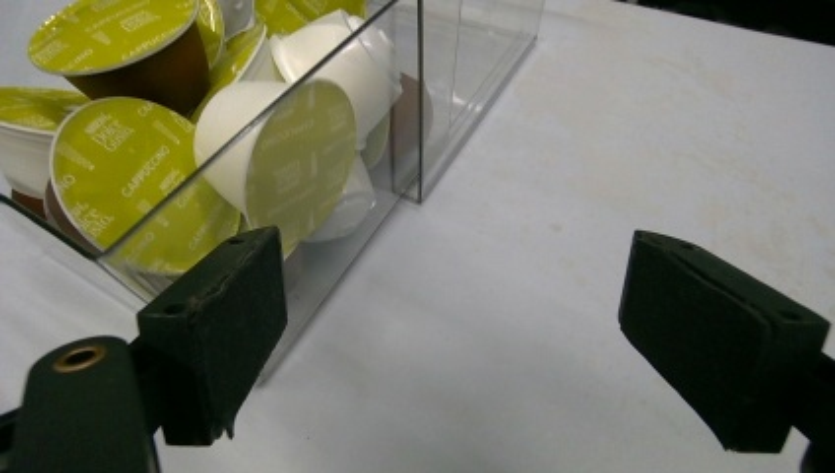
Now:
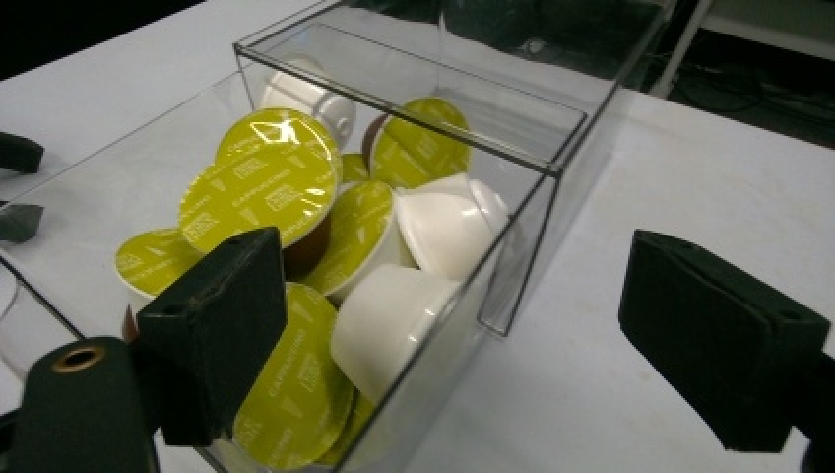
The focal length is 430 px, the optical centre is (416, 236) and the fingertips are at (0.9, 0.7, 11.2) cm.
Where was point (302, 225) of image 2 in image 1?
[156, 42]
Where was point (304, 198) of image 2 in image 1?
[161, 20]
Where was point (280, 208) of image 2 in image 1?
[134, 29]
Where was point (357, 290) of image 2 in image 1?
[210, 103]
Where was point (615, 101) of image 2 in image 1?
out of view
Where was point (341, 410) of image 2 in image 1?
[222, 234]
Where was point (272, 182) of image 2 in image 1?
[130, 10]
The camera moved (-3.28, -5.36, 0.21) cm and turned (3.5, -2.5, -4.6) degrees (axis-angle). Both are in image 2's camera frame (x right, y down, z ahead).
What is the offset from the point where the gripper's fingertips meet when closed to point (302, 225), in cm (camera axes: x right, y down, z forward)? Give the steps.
Same point in image 1: (156, 42)
Lens distortion: small
With the camera's turn undone = (156, 42) rotated by (-3.5, 2.5, 4.6) degrees = (202, 59)
Shift in y = 59 - 225 = -166 px
Pixels from centre = 59 - 236 = -177 px
Depth = (focal length × move down - pixels from centre × move ahead) / shift = (430 × (-5.36) - (-177) × 0.21) / (-166) = (-2304.8 - (-37.17)) / (-166) = -2267.63 / (-166) = 13.7 cm
Right of the camera = (x - centre x) × depth / focal length = (302 - 416) × 13.7 / 430 = -3.6 cm
Down from the camera = (y - centre y) × depth / focal length = (225 - 236) × 13.7 / 430 = -0.4 cm
From the fingertips = (right, down, depth) - fingertips = (-3.6, -0.4, 13.7) - (0.9, 0.7, 11.2) = (-4.5, -1.1, 2.5) cm
Is that point where the fingertips would close? no
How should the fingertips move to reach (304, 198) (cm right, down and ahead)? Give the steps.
Same point in image 1: (161, 20)
Lens distortion: small
With the camera's turn undone = (161, 20) rotated by (-3.5, 2.5, 4.6) degrees = (209, 39)
Shift in y = 39 - 198 = -159 px
Pixels from centre = 39 - 236 = -197 px
Depth = (focal length × move down - pixels from centre × move ahead) / shift = (430 × (-5.36) - (-197) × 0.21) / (-159) = (-2304.8 - (-41.37)) / (-159) = -2263.43 / (-159) = 14.2 cm
Right of the camera = (x - centre x) × depth / focal length = (304 - 416) × 14.2 / 430 = -3.7 cm
Down from the camera = (y - centre y) × depth / focal length = (198 - 236) × 14.2 / 430 = -1.3 cm
From the fingertips = (right, down, depth) - fingertips = (-3.7, -1.3, 14.2) - (0.9, 0.7, 11.2) = (-4.6, -2.0, 3.0) cm
Is that point where the fingertips would close? no
